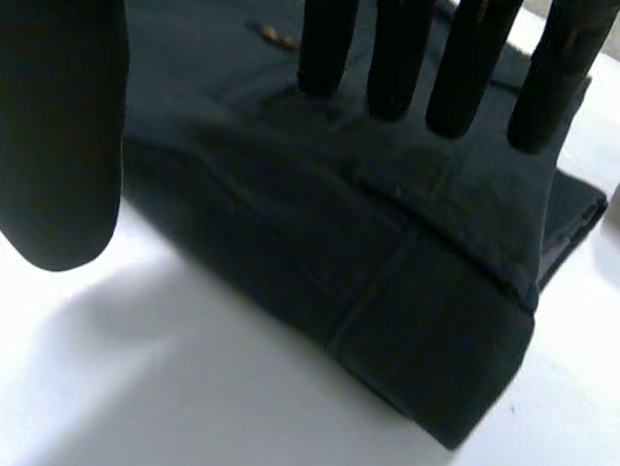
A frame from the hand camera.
Q: Is point (319, 391) nearer than 9 centimeters to the camera or not? (Y/N)
A: N
Q: Camera-to-point (294, 461) range (centimetres)? Tell me briefly.
A: Its depth is about 12.2 centimeters.
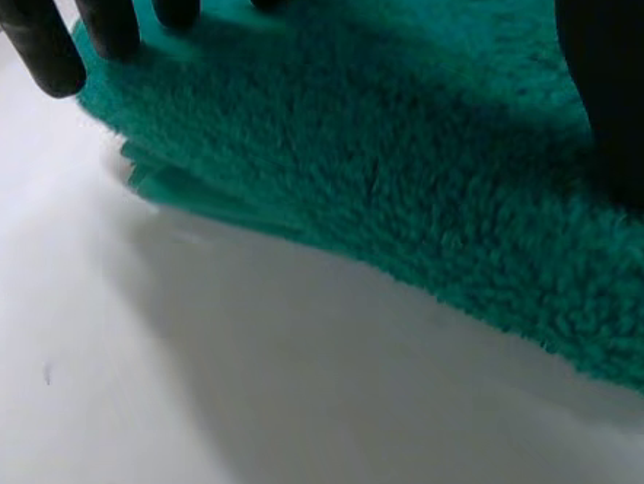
Q: Is point (276, 465) nearer than 6 centimeters to the camera or not? (Y/N)
A: N
Q: Camera-to-point (126, 311) range (centimetres)? Tell me briefly.
A: Its depth is about 17.1 centimeters.
